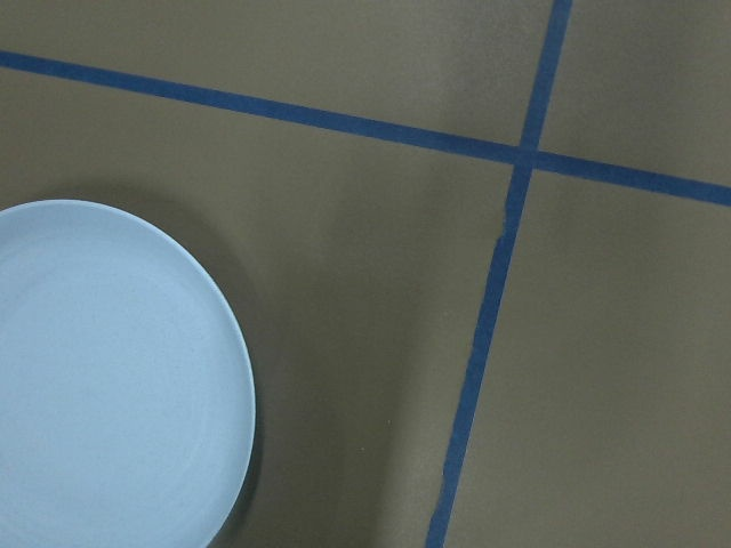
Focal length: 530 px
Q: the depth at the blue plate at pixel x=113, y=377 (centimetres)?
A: It's 31.5 centimetres away.
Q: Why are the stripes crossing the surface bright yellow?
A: The stripes are actually dark blue, not yellow.
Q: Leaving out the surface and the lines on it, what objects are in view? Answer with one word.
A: Plate
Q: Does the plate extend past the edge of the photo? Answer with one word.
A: Yes
